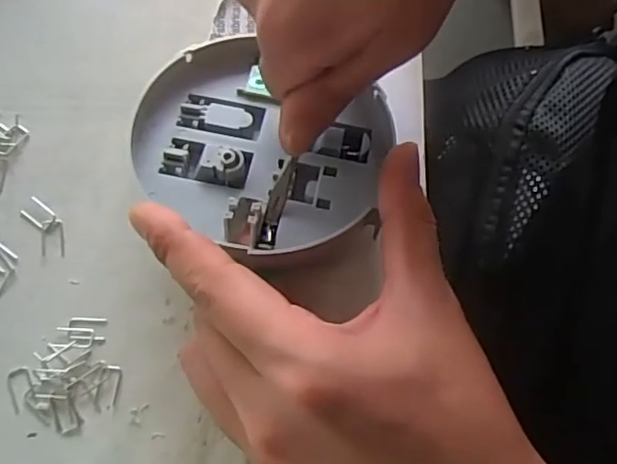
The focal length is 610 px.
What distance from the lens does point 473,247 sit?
33.3 centimetres

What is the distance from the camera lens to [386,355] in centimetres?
18.9

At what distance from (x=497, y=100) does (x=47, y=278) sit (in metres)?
0.26

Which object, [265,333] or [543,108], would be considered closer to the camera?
[265,333]

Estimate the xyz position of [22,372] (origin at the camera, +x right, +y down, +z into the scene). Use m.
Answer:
(-0.117, 0.057, 0.248)

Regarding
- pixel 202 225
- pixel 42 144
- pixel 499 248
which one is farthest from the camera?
pixel 499 248

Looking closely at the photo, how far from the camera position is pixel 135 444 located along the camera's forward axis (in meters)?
0.24

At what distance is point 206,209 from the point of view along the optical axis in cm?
23.9

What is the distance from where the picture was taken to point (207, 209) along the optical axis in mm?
239

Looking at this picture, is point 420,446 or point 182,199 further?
point 182,199

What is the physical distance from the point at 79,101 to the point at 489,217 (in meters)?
0.22

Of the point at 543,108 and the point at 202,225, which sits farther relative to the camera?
the point at 543,108

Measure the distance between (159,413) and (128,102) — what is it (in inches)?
5.51

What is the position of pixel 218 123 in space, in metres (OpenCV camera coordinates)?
(-0.038, -0.046, 0.257)

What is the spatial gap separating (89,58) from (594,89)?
0.28 m

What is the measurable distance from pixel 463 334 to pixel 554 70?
0.721ft

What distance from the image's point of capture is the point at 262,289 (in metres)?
0.20

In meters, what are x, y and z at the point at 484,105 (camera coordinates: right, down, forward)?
(0.104, -0.075, 0.361)

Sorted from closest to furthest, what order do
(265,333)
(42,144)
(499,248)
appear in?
(265,333) → (42,144) → (499,248)

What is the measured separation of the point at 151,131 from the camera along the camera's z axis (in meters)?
0.26

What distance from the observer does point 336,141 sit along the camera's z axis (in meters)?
0.26

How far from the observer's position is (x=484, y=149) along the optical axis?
34.5 centimetres

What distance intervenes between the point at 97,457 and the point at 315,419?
11.1 centimetres
